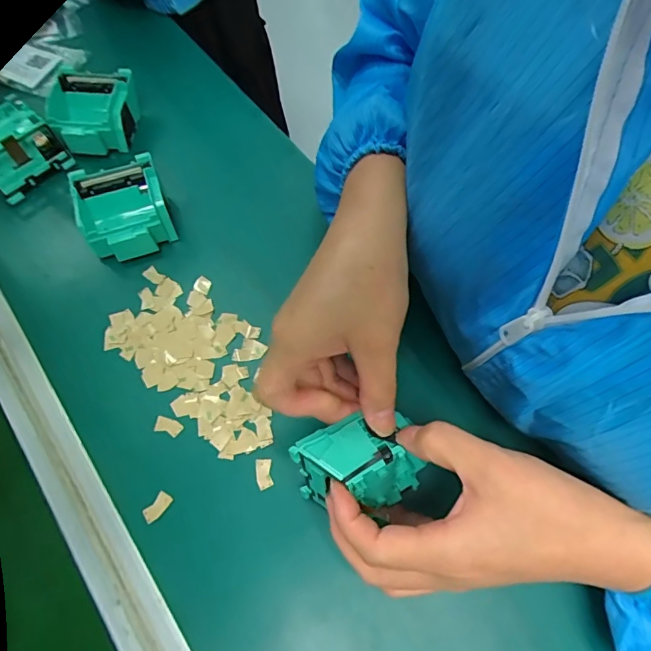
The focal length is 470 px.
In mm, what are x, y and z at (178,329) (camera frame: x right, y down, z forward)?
(-119, 4, 377)

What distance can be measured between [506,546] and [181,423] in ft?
0.775

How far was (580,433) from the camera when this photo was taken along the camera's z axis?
0.231m

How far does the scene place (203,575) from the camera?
1.025 feet

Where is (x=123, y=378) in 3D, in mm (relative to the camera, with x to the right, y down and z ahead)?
(-159, 42, 366)

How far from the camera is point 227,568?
316mm

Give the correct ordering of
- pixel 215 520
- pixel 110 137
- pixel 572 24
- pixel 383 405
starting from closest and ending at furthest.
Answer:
pixel 572 24 < pixel 383 405 < pixel 215 520 < pixel 110 137

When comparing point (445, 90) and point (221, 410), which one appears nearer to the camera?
point (445, 90)

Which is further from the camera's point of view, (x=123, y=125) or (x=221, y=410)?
(x=123, y=125)

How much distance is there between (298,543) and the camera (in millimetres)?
321

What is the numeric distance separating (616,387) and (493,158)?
12.0 centimetres

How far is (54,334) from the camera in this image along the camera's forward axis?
1.249ft

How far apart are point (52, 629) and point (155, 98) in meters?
0.445

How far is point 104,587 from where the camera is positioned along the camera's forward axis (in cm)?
30.8

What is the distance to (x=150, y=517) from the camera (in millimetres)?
323

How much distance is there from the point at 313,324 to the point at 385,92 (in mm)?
159

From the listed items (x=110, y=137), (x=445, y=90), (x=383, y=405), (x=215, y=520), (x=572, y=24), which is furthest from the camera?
(x=110, y=137)

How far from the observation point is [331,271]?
0.254 meters

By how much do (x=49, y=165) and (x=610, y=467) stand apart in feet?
1.633

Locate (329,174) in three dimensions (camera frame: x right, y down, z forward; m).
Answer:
(0.003, -0.105, 0.323)

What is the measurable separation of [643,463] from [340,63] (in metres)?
0.355

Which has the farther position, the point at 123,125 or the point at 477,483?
the point at 123,125

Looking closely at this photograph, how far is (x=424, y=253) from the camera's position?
267 mm
